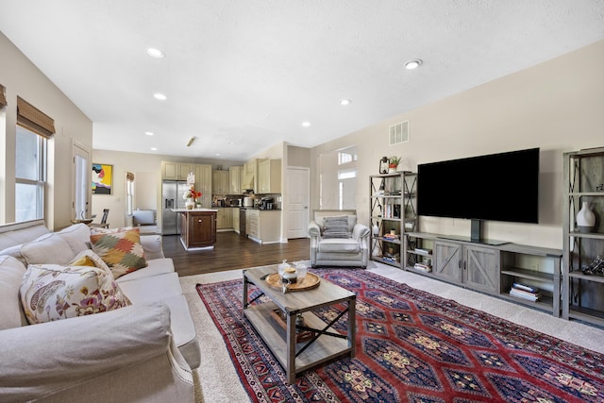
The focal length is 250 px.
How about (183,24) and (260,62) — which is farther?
(260,62)

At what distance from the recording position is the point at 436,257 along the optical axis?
341 cm

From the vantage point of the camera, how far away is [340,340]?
6.09 ft

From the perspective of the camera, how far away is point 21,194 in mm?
2727

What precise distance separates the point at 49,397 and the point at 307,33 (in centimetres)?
270

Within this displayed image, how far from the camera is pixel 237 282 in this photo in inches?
127

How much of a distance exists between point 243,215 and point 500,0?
6958 millimetres

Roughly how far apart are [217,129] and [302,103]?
225 centimetres

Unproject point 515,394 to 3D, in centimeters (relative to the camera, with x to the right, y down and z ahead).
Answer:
(125, 113, 144)

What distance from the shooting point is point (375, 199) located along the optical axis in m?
4.82

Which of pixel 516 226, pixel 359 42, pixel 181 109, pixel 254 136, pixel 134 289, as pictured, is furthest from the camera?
pixel 254 136

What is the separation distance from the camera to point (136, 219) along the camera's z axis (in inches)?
310

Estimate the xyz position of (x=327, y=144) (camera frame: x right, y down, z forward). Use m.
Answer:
(0.64, -1.45, 6.33)

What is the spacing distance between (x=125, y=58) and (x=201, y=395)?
10.4 feet

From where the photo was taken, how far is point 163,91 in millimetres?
3381

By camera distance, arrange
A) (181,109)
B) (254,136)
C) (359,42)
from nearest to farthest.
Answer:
(359,42)
(181,109)
(254,136)

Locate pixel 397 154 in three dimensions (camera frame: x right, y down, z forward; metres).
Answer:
(1.72, -0.84, 4.42)

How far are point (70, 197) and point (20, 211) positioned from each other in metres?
1.11

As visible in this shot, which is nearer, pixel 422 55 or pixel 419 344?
pixel 419 344

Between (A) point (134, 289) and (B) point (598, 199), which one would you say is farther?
(B) point (598, 199)

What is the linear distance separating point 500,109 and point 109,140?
796 cm

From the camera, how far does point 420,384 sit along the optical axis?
1512 millimetres

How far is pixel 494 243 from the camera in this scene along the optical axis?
9.82 feet
